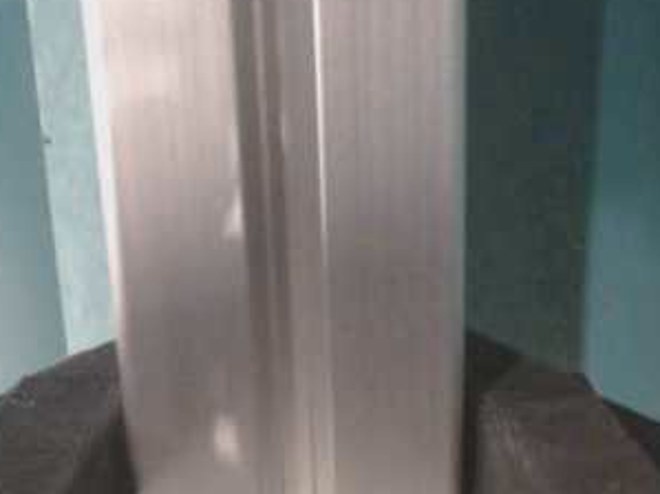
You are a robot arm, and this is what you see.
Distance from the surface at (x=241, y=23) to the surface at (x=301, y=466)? About 1.5 inches.
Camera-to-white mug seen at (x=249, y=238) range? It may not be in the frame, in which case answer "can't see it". can't see it
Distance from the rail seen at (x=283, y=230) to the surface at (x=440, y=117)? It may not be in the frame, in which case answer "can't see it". About 0.6 inches.
